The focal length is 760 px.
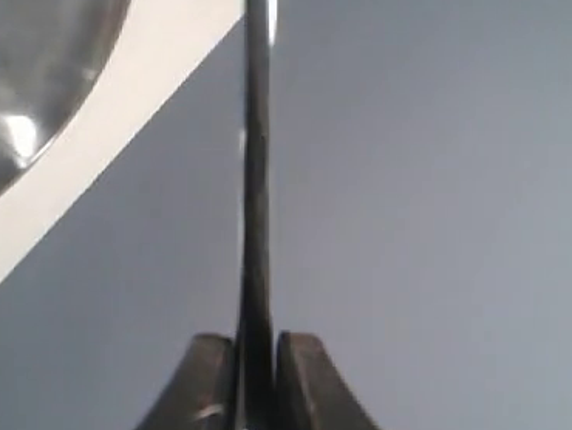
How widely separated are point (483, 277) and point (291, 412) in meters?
0.42

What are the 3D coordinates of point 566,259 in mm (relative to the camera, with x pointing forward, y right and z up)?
(498, 179, -28)

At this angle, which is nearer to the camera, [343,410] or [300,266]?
[343,410]

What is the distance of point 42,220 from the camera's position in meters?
0.45

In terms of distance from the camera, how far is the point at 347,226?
50.5 cm

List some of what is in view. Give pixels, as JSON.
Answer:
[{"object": "silver spoon", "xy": [257, 79]}]

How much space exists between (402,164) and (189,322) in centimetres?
17.6

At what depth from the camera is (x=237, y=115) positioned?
1.656ft

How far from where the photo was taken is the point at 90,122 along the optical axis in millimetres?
410

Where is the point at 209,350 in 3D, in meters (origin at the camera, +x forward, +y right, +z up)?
(0.108, -0.011, -0.019)

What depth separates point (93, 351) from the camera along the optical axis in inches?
20.02

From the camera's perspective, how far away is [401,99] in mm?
507

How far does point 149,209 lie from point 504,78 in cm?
25.0

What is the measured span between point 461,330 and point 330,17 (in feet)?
0.73

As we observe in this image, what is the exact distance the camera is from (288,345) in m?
0.11

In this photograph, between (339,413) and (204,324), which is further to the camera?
(204,324)

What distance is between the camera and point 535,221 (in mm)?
499
